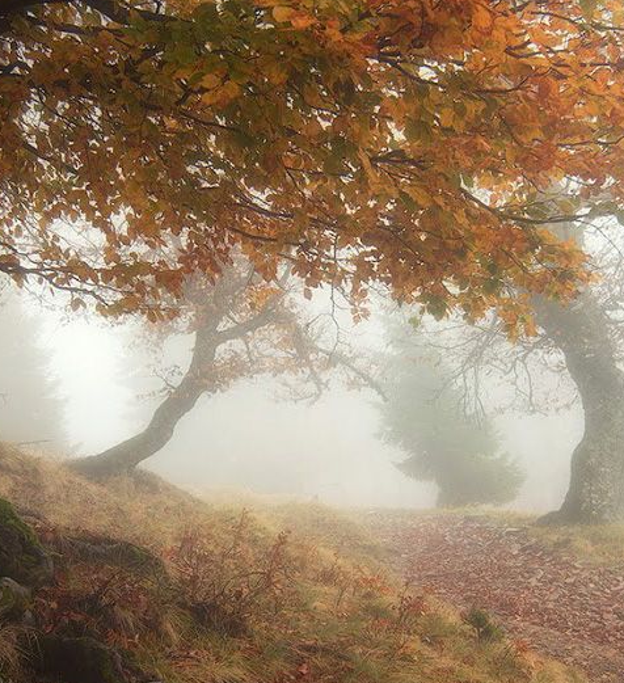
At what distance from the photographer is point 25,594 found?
422 centimetres

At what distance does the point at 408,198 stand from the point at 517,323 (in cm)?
196

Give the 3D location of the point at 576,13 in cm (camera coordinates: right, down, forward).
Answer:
(190, -235, 434)

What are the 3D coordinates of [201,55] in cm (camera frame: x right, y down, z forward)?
(-53, -135, 280)

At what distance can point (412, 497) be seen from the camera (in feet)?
154

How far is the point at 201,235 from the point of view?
5.10 meters

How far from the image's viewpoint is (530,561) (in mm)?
10486

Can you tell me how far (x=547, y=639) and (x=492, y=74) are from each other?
6.92 m

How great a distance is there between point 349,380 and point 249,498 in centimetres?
502

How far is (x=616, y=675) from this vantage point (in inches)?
244

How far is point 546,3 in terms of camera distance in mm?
3783

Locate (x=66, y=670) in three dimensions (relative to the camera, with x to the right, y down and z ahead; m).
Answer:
(-1.70, 2.27, 3.79)

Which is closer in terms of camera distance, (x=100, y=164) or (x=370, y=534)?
(x=100, y=164)

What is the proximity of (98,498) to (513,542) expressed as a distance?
27.7 feet

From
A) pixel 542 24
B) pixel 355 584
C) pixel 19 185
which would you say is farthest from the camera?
pixel 355 584

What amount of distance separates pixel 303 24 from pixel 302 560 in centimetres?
740

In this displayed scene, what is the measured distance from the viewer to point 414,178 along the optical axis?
367cm

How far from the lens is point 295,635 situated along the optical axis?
550 cm

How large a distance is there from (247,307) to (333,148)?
38.5 ft

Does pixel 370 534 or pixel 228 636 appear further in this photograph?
pixel 370 534

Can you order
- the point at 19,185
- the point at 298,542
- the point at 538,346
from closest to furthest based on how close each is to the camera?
1. the point at 19,185
2. the point at 298,542
3. the point at 538,346

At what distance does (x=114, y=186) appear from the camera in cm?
447

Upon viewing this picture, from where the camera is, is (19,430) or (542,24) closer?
(542,24)
